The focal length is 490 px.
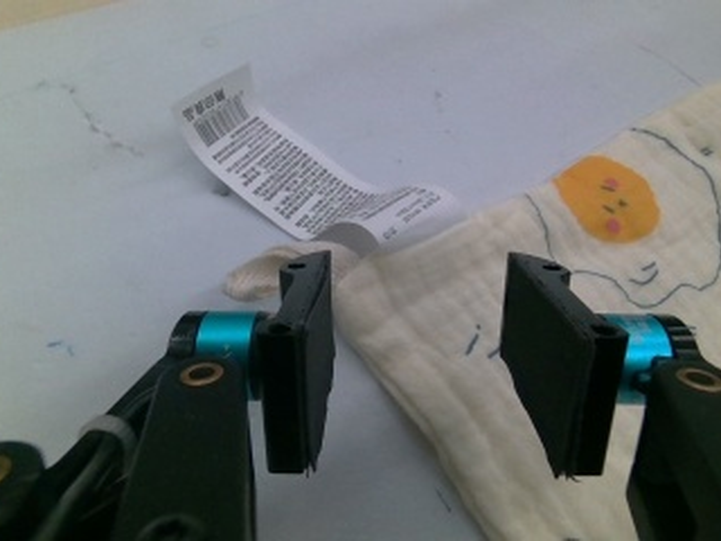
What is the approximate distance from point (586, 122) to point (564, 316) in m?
0.132

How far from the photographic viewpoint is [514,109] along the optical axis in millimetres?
179

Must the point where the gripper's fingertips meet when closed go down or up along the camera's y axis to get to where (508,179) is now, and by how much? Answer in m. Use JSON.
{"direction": "up", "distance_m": 0.038}

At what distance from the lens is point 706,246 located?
15.9 cm

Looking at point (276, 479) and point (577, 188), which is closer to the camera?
point (276, 479)

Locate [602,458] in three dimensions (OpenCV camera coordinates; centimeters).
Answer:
(3.7, 2.9, 7.3)

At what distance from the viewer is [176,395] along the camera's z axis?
0.065 metres

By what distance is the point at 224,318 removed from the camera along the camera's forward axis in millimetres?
82

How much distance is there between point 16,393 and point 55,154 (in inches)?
2.79

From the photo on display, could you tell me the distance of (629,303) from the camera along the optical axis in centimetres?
14.4

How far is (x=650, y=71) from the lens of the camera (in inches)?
7.94

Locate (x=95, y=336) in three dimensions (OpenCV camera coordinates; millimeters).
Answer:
(-65, 16, 120)

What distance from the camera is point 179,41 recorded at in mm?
174

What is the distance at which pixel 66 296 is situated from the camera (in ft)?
0.407

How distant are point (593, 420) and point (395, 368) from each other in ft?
0.196

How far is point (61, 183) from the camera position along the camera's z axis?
0.459ft

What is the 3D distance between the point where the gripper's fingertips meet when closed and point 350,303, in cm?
2.5

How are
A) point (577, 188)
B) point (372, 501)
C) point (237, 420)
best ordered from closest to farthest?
point (237, 420)
point (372, 501)
point (577, 188)

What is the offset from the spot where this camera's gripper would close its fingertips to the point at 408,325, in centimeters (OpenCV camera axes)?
(0.1, 0.7, 1.8)

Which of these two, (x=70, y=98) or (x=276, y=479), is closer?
(x=276, y=479)

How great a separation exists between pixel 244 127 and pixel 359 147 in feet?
0.123

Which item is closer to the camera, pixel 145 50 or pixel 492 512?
pixel 492 512

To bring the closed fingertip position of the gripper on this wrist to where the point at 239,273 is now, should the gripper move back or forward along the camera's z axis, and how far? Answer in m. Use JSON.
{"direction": "forward", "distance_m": 0.019}

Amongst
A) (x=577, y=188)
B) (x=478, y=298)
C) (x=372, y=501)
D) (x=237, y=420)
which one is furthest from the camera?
(x=577, y=188)

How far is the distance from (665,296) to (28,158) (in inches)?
7.63

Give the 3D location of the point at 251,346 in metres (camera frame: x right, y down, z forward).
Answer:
(-0.017, 0.012, 0.078)

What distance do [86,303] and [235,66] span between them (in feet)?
0.314
